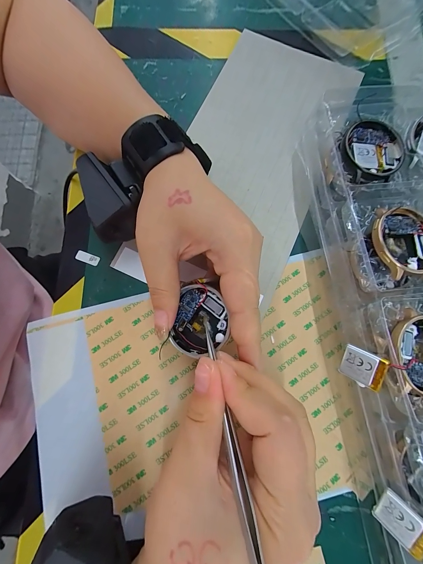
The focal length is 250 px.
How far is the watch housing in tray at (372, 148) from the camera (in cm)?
17.6
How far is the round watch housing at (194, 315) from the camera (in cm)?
15.4
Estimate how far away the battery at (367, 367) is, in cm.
14.2
